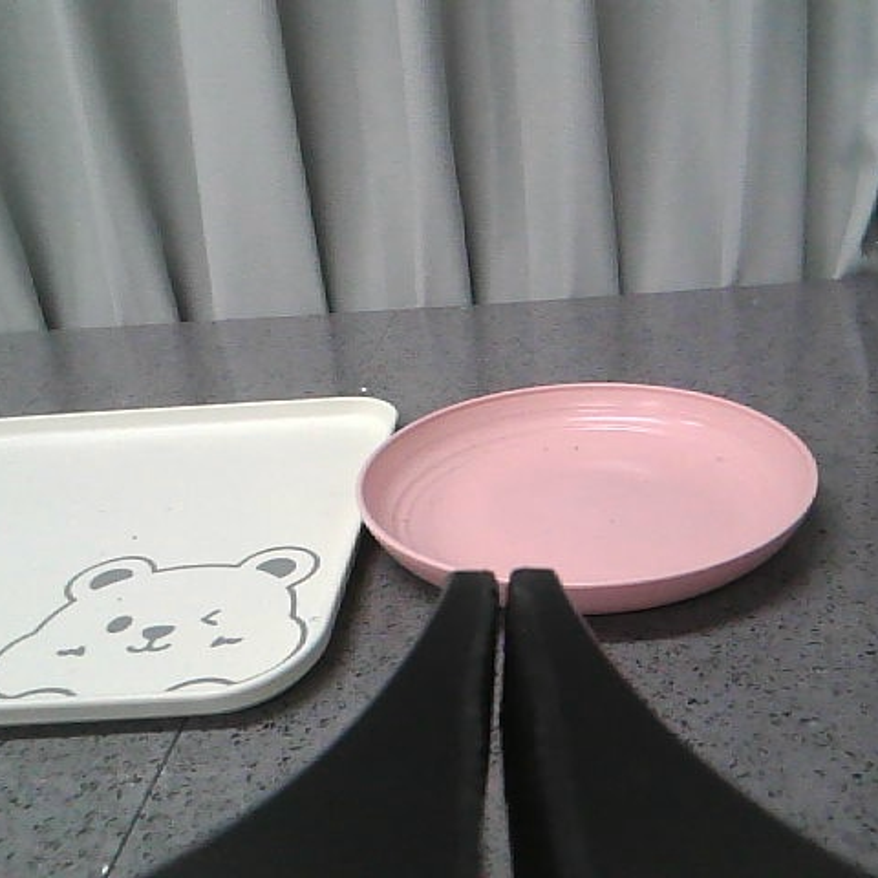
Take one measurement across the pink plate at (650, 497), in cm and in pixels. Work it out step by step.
Real size ~ 18.5 cm
Opposite edges: (361, 497), (813, 497)
Size in pixels = 813 - 361 = 452 px
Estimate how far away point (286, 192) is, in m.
0.751
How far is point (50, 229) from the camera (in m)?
0.793
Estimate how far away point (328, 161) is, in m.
0.760
